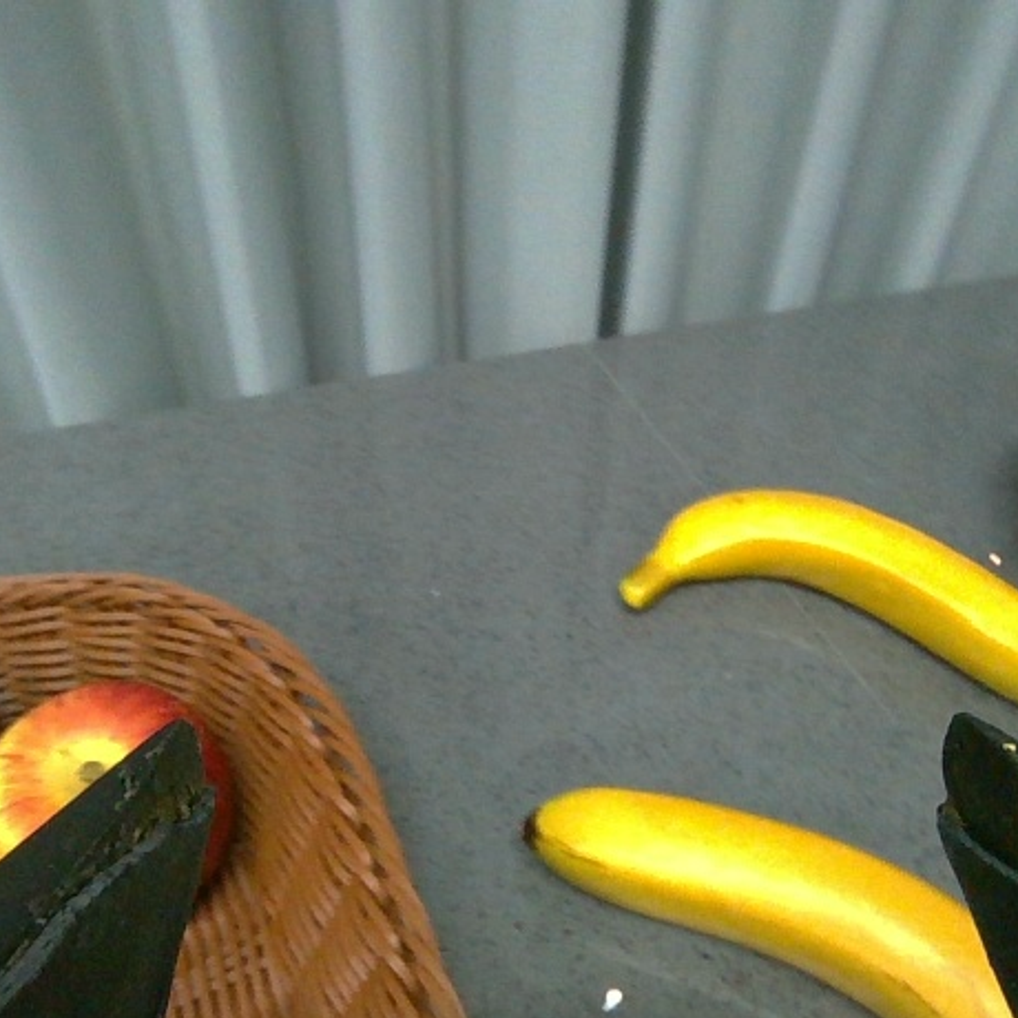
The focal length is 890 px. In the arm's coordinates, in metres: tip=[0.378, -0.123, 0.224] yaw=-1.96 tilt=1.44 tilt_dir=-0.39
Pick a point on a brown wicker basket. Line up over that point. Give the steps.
Brown wicker basket: pixel (310, 961)
Going straight down, the gripper lands: below the picture
Offset right in the picture ≈ -0.054 m
Offset up in the picture ≈ 0.057 m
Picture right, in the arm's axes = (cos(yaw), sin(yaw)) = (cos(-1.96), sin(-1.96)) = (-0.379, -0.925)
Picture up, in the arm's axes = (-sin(yaw), cos(yaw)) = (0.925, -0.379)
Move = offset right × picture right + offset up × picture up = -0.054 × (-0.379, -0.925) + 0.057 × (0.925, -0.379) = (0.073, 0.028) m
Target = tip + move = (0.378, -0.123) + (0.073, 0.028) = (0.451, -0.095) m
Distance to move = √(0.073² + 0.028²) = 0.078 m
Lined up before moving (within 0.02 m)? 0.078 ≥ 0.02, so no
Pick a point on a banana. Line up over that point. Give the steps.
Banana: pixel (837, 547)
Going straight down, the gripper lands: below the picture
Offset right in the picture ≈ 0.152 m
Offset up in the picture ≈ 0.240 m
Picture right, in the arm's axes = (cos(yaw), sin(yaw)) = (cos(-1.96), sin(-1.96)) = (-0.379, -0.925)
Picture up, in the arm's axes = (-sin(yaw), cos(yaw)) = (0.925, -0.379)
Move = offset right × picture right + offset up × picture up = 0.152 × (-0.379, -0.925) + 0.240 × (0.925, -0.379) = (0.164, -0.232) m
Target = tip + move = (0.378, -0.123) + (0.164, -0.232) = (0.542, -0.355) m
Distance to move = √(0.164² + (-0.232)²) = 0.284 m
Lined up before moving (within 0.02 m)? 0.284 ≥ 0.02, so no
